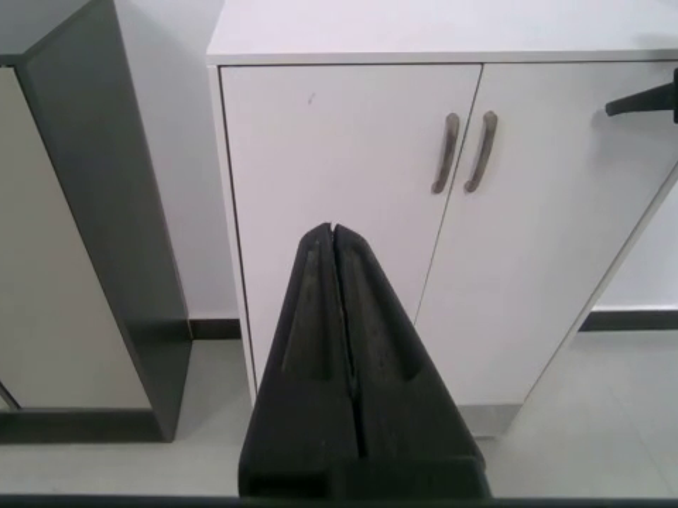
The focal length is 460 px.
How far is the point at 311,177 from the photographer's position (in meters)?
0.499

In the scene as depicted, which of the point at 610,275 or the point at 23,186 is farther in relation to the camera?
the point at 610,275

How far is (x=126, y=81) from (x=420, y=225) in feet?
1.511

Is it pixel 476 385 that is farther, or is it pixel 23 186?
pixel 476 385

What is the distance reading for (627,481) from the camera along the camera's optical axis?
94.6 cm

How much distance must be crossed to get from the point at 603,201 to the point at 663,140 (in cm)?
7.9

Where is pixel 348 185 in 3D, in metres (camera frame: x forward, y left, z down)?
(0.512, -0.007, -0.073)

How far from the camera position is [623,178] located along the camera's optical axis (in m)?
0.534

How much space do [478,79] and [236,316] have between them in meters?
0.766

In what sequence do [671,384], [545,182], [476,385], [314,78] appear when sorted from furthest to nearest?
1. [671,384]
2. [476,385]
3. [545,182]
4. [314,78]

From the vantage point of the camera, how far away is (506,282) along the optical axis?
638 millimetres

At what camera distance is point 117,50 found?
0.619 meters

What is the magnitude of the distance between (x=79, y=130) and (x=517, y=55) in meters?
0.457

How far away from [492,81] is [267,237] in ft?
0.929

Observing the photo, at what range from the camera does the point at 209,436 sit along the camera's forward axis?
922 mm

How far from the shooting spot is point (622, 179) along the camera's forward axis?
0.535m

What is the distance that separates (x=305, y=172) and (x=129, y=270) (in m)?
0.340

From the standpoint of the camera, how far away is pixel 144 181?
0.733 metres

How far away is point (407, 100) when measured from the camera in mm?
454

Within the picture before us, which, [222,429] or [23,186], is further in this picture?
[222,429]

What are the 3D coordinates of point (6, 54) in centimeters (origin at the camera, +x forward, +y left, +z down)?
(39.3, 29.6, -17.8)

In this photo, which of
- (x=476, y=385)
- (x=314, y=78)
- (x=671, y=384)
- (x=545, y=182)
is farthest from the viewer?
(x=671, y=384)

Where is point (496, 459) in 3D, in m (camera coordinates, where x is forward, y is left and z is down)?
(0.947, -0.303, 0.402)
